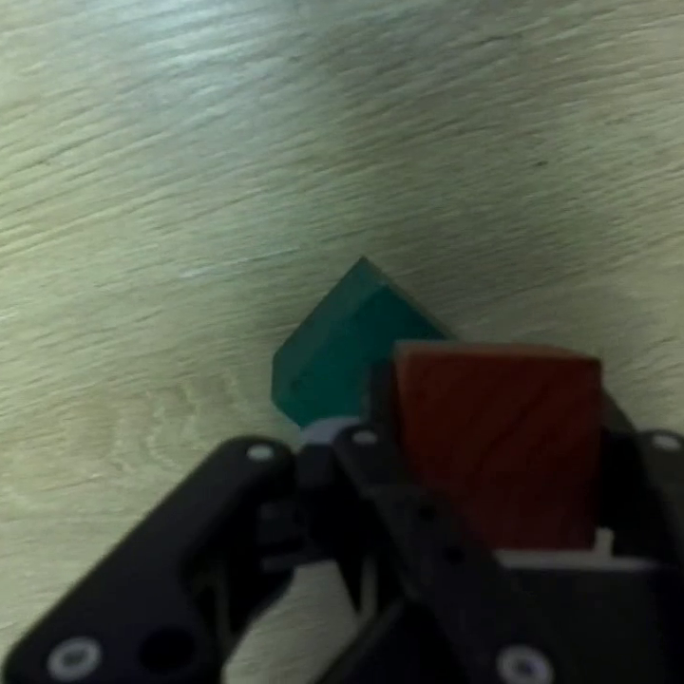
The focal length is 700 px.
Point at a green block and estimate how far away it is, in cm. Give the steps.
Pixel: (352, 346)
Edges: (293, 421), (408, 295)
Apparent span = √((408 - 293)² + (421 - 295)²) = 171 px
True span ≈ 5.4 cm
Depth = focal length × true span / apparent span = 700 × 5.4 / 171 = 22.1 cm
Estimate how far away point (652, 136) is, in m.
0.25
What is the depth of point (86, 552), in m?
0.27
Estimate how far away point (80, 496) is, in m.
0.27
